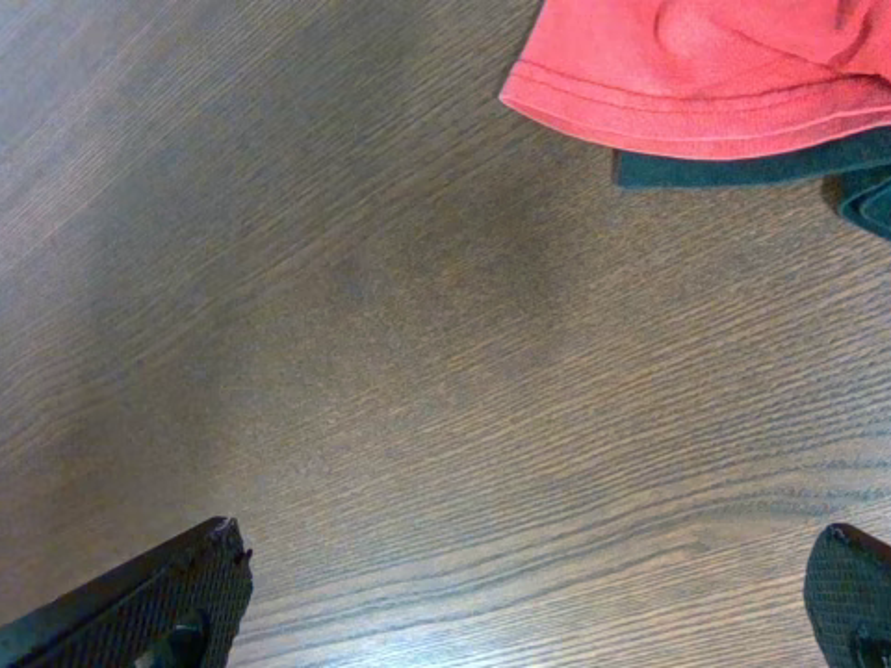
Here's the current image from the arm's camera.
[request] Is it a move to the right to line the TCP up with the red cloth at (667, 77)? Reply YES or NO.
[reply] YES
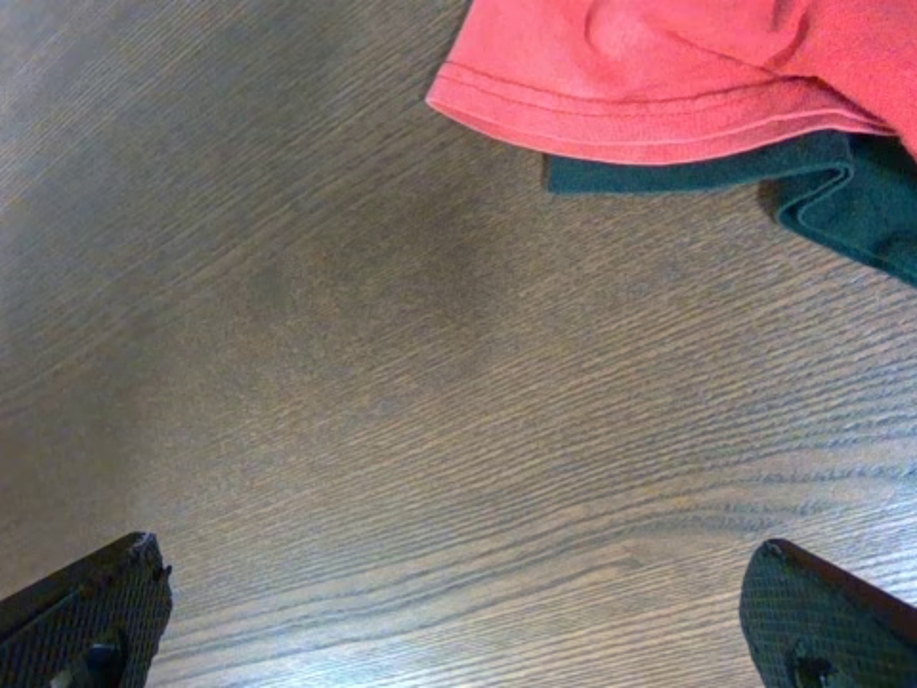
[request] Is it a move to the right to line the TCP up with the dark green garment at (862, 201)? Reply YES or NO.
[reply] YES
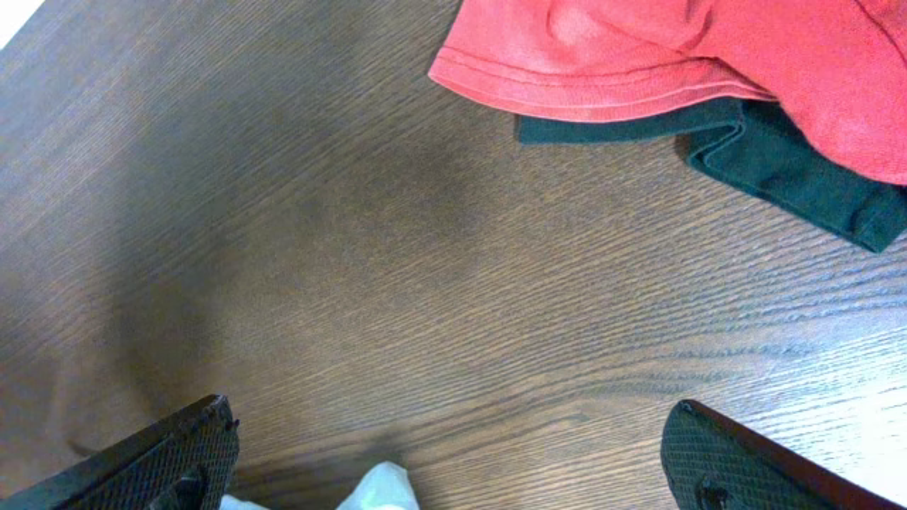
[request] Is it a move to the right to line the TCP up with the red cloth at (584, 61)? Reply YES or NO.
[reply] YES
